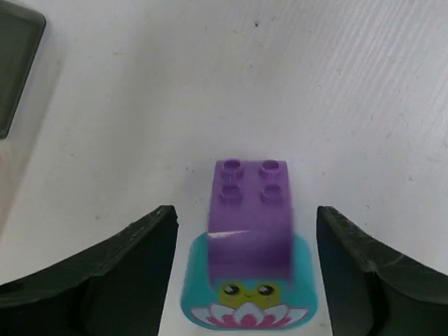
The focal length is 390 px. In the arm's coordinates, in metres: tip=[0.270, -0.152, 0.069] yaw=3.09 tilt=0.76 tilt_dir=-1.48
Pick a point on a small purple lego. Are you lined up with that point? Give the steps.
Small purple lego: at (250, 233)
Spot straight below the gripper: (243, 214)
Gap right in the picture ≈ 0.003 m
Gap up in the picture ≈ -0.007 m
Picture right, in the arm's axes = (cos(yaw), sin(yaw)) = (cos(3.09), sin(3.09)) = (-0.999, 0.052)
Picture up, in the arm's axes = (-sin(yaw), cos(yaw)) = (-0.052, -0.999)
Move = gap right × picture right + gap up × picture up = 0.003 × (-0.999, 0.052) + (-0.007) × (-0.052, -0.999) = (-0.003, 0.007) m
Goal = tip + move = (0.270, -0.152) + (-0.003, 0.007) = (0.267, -0.145) m
Distance to move = √((-0.003)² + 0.007²) = 0.008 m
Lined up (within 0.02 m)? 0.008 < 0.02, so yes
